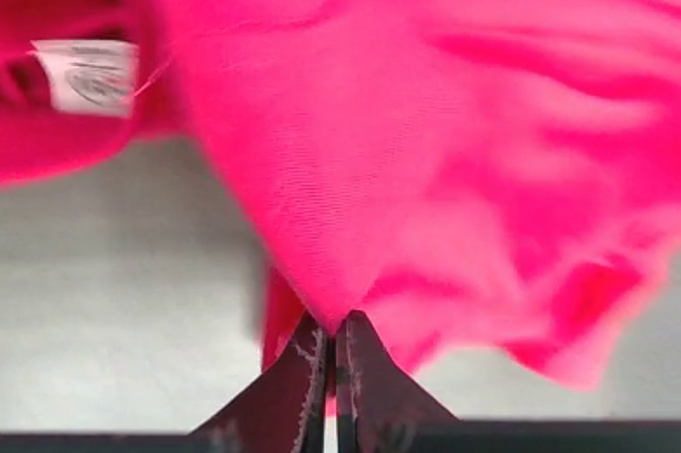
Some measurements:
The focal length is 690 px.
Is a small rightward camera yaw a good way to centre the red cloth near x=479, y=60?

Yes

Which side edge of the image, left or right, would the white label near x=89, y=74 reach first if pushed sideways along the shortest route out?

Left

